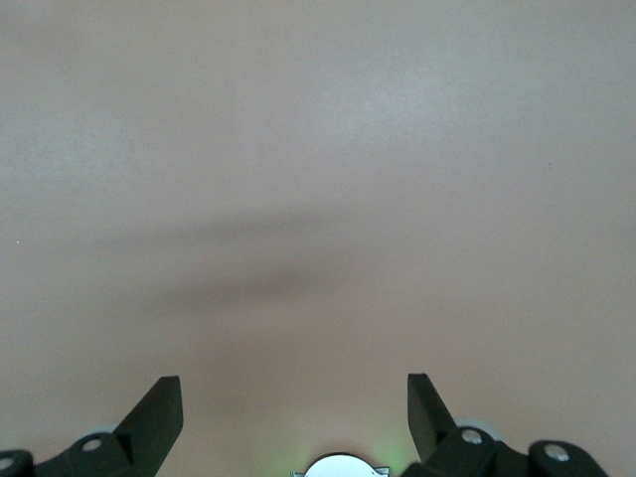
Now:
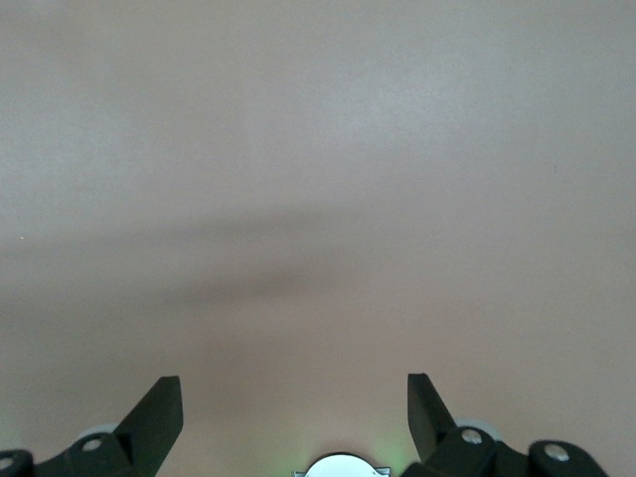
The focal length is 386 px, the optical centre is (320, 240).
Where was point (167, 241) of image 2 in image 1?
[163, 244]
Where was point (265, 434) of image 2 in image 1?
[264, 436]
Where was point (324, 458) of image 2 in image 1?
[323, 458]
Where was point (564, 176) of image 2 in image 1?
[559, 173]
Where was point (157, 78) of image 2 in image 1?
[150, 80]
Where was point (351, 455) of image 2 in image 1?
[349, 455]
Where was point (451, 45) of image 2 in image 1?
[444, 44]
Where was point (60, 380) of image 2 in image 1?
[57, 383]
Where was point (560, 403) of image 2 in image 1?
[558, 401]
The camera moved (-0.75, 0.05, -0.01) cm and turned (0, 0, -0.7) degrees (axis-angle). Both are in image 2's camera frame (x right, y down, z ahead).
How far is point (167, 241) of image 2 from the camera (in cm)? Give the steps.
In image 1: (163, 244)
Lens distortion: small
Without the rotation = (163, 244) rotated by (0, 0, 0.7) degrees = (163, 242)
Shift in x = 163 - 167 = -4 px, too small to triangulate
Depth ≈ 64.4 cm
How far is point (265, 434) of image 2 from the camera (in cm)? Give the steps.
In image 1: (264, 436)
Lens distortion: small
Without the rotation = (264, 436) rotated by (0, 0, 0.7) degrees = (262, 435)
Shift in x = 262 - 265 = -3 px, too small to triangulate
Depth ≈ 72.1 cm
